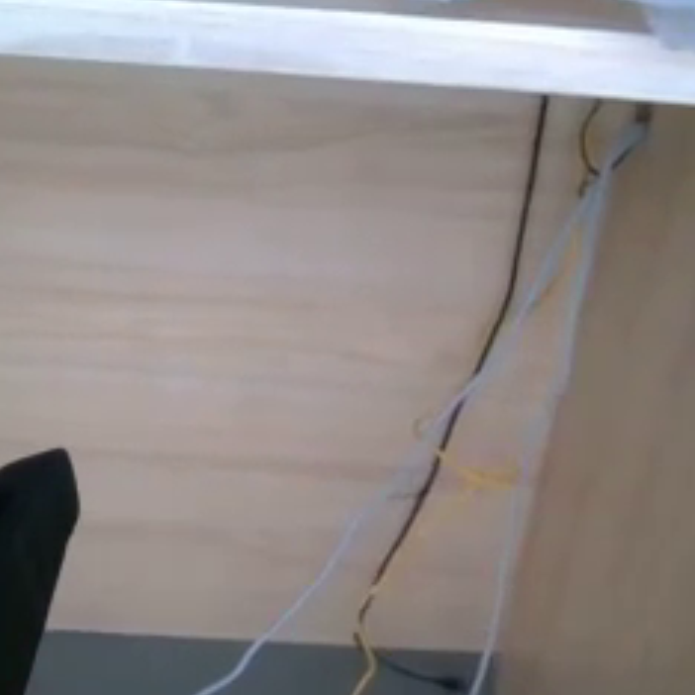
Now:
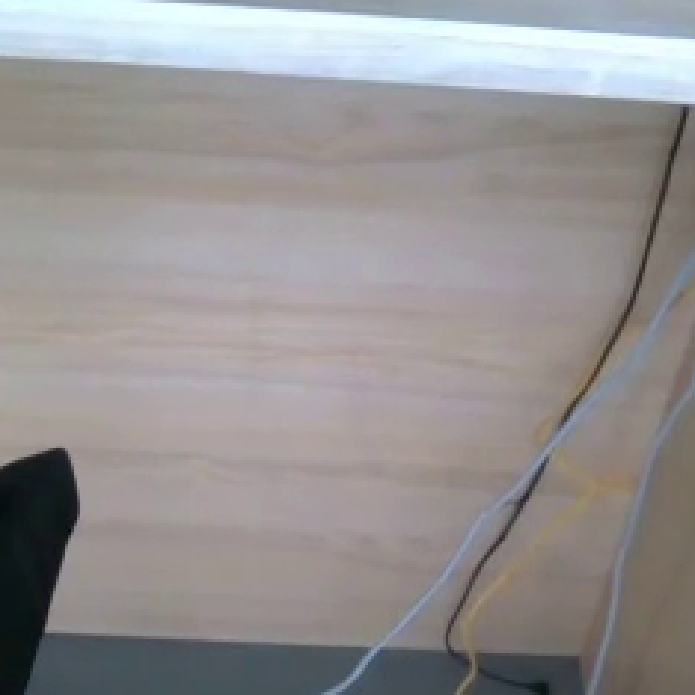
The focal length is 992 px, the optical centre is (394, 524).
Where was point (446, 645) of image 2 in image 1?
[355, 640]
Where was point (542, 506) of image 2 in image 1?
[439, 500]
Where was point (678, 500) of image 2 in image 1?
[561, 494]
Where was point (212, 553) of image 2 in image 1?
[114, 546]
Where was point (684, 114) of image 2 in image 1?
[544, 103]
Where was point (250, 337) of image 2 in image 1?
[132, 327]
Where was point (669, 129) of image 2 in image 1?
[532, 118]
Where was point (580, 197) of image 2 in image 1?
[449, 188]
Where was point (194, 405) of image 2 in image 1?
[82, 396]
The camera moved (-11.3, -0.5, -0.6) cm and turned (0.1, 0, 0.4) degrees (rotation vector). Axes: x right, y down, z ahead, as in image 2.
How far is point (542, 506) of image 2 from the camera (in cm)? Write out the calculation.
Match in image 1: (439, 500)
Lens distortion: small
Corrected for the turn = (439, 500) rotated by (-0.1, 0, -0.4) degrees = (439, 501)
Disparity in x = 439 − 542 = -103 px
Pixels from centre = 439 − 394 = 45 px
Depth = (focal length × move right − pixels from centre × move ahead) / disparity = (992 × (-11.3) − 45 × (-0.6)) / (-103) = (-11209.6 − (-27)) / (-103) = -11182.6 / (-103) = 108.6 cm
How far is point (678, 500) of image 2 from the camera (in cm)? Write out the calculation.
Match in image 1: (561, 494)
Lens distortion: small
Corrected for the turn = (561, 494) rotated by (-0.1, 0, -0.4) degrees = (561, 495)
Disparity in x = 561 − 678 = -117 px
Pixels from centre = 561 − 394 = 167 px
Depth = (focal length × move right − pixels from centre × move ahead) / disparity = (992 × (-11.3) − 167 × (-0.6)) / (-117) = (-11209.6 − (-100.2)) / (-117) = -11109.4 / (-117) = 95.0 cm
